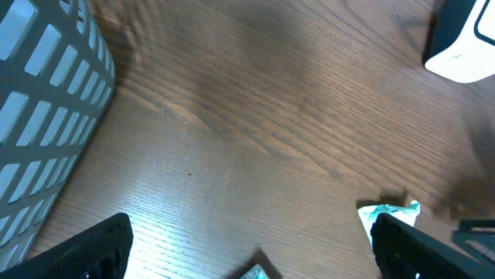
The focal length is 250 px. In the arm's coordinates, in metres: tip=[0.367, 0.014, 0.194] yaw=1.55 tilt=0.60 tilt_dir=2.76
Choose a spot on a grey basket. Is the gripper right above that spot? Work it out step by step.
Grey basket: pixel (57, 68)
Spot straight below the gripper: (206, 184)
Error right in the picture: about -0.093 m
Error up in the picture: about 0.073 m
Picture right, in the arm's axes = (cos(yaw), sin(yaw)) = (cos(1.55), sin(1.55)) = (0.021, 1.000)
Picture up, in the arm's axes = (-sin(yaw), cos(yaw)) = (-1.000, 0.021)
Move = error right * picture right + error up * picture up = -0.093 * (0.021, 1.000) + 0.073 * (-1.000, 0.021) = (-0.075, -0.091) m
Target = tip + move = (0.367, 0.014) + (-0.075, -0.091) = (0.292, -0.077) m
Length of the move = sqrt((-0.075)^2 + (-0.091)^2) = 0.118 m
Lined up (within 0.02 m)? 0.118 >= 0.02, so no
